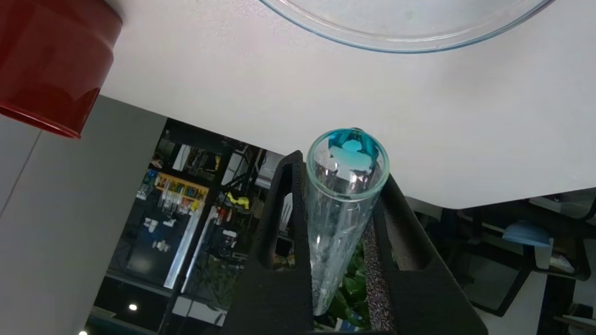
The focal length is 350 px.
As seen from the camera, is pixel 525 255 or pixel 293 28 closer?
pixel 293 28

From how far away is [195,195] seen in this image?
2267mm

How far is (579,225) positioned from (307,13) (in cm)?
213.0

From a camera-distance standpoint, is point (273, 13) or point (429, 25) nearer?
point (429, 25)

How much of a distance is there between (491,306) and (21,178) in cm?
239.0

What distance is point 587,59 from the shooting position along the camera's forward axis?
14.2cm

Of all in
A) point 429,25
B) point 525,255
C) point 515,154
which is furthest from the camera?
point 525,255

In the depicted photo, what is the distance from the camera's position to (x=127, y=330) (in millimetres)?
4132

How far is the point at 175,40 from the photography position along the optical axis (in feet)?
0.860

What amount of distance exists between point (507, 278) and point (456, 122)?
7.312 ft

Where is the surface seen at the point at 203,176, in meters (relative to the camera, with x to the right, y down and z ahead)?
(-0.591, 0.055, 2.207)

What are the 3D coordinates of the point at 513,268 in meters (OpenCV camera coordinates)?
(1.256, 0.588, 1.985)

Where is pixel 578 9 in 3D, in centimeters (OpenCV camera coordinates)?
(9.9, -5.6, 12.2)

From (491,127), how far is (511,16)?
0.503ft

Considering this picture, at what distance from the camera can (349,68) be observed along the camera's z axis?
215 mm

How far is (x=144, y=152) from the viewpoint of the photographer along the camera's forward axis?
882mm

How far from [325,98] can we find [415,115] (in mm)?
69

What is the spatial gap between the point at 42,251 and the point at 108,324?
4.424 metres

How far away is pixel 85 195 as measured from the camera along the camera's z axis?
2.210 ft

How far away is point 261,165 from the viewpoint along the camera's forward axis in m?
2.881

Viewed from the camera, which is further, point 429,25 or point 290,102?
point 290,102

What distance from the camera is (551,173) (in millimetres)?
257

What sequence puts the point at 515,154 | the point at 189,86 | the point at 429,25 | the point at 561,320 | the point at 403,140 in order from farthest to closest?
the point at 561,320, the point at 189,86, the point at 403,140, the point at 515,154, the point at 429,25
